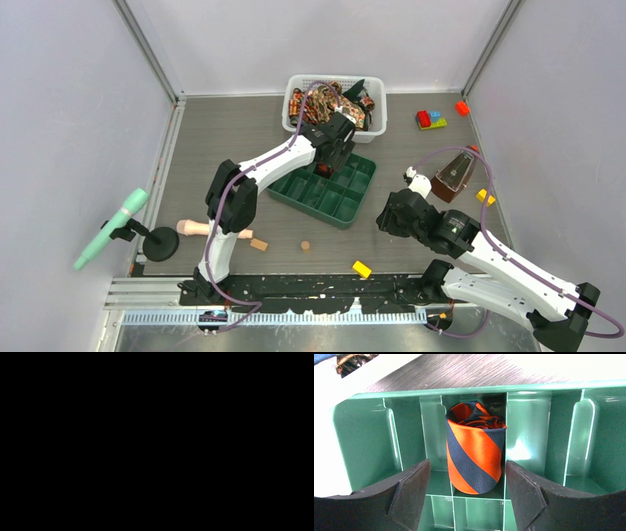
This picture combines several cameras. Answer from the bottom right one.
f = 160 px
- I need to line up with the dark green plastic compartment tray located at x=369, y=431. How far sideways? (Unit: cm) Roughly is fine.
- 13 centimetres to the left
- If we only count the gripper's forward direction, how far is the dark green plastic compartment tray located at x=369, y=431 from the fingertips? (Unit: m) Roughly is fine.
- About 0.07 metres
